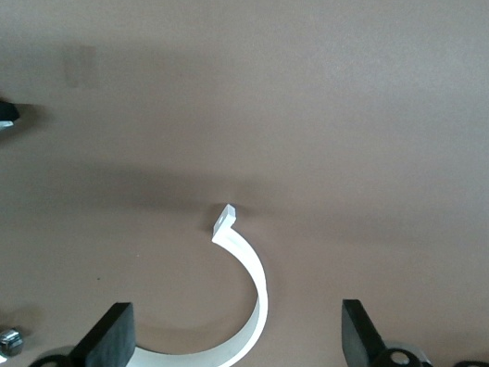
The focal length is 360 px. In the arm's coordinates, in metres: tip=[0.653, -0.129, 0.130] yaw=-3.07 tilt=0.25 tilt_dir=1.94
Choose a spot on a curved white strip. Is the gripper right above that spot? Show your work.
Curved white strip: at (151, 366)
Going straight down, the gripper lands at: (236, 193)
Offset right in the picture ≈ -0.086 m
Offset up in the picture ≈ -0.162 m
Picture right, in the arm's axes = (cos(yaw), sin(yaw)) = (cos(-3.07), sin(-3.07)) = (-0.997, -0.072)
Picture up, in the arm's axes = (-sin(yaw), cos(yaw)) = (0.072, -0.997)
Move = offset right × picture right + offset up × picture up = -0.086 × (-0.997, -0.072) + (-0.162) × (0.072, -0.997) = (0.074, 0.168) m
New position = tip + move = (0.653, -0.129) + (0.074, 0.168) = (0.727, 0.039) m
Length of the move = √(0.074² + 0.168²) = 0.184 m
Lined up (within 0.02 m)? 0.184 ≥ 0.02, so no
